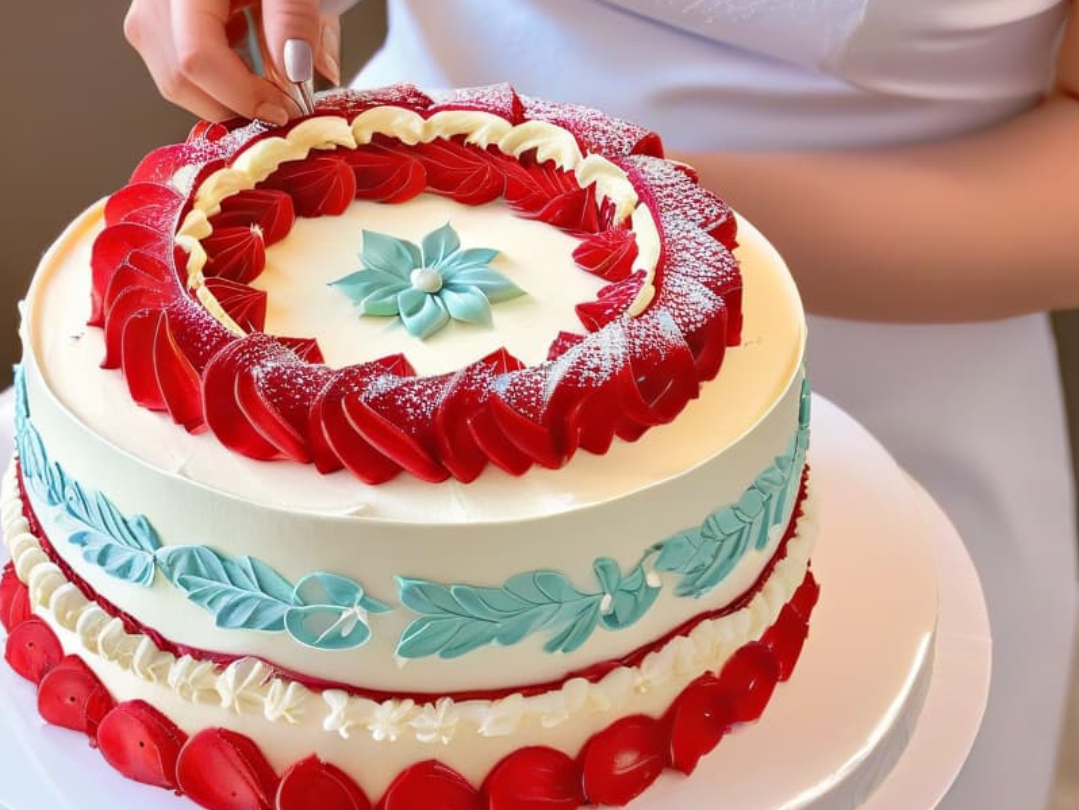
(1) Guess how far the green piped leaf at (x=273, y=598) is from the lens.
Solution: 733mm
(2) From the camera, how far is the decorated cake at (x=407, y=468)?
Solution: 730mm
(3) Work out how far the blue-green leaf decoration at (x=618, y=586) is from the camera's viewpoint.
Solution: 743mm
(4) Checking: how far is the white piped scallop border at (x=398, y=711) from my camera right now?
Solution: 746mm
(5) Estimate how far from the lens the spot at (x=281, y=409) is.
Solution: 729mm
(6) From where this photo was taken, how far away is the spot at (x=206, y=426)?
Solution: 753mm
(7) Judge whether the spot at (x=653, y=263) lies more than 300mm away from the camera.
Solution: yes
